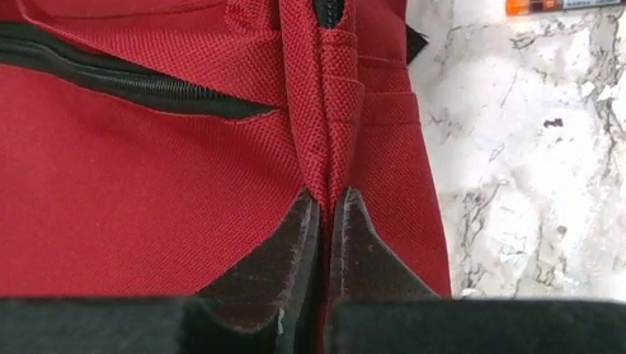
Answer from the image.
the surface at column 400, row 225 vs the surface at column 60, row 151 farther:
the surface at column 60, row 151
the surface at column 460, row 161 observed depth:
270 millimeters
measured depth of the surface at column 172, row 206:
215 millimeters
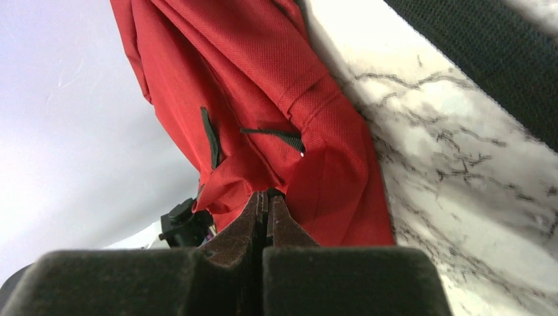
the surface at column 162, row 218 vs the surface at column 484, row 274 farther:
the surface at column 162, row 218
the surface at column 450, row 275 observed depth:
148 millimeters
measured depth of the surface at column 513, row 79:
88 millimeters
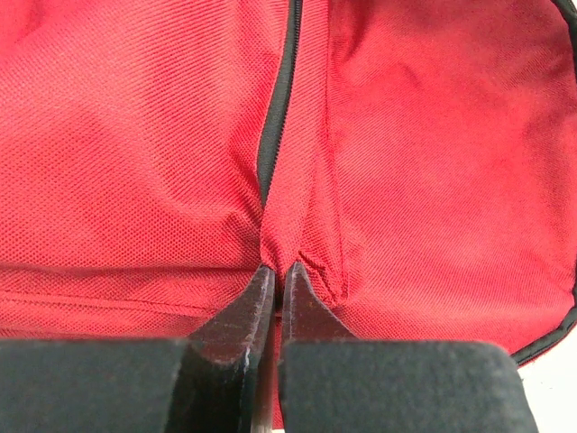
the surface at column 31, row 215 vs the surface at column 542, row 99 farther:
the surface at column 542, row 99
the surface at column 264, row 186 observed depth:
154 millimeters
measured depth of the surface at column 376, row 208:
190 millimeters
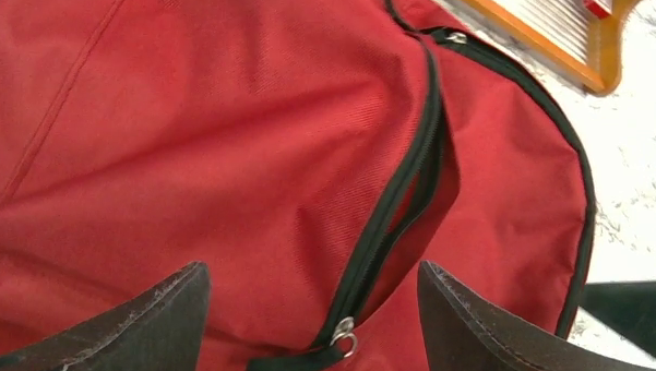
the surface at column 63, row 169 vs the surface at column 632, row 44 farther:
the surface at column 632, row 44
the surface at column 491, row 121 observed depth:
353 millimeters
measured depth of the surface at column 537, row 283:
342 millimeters
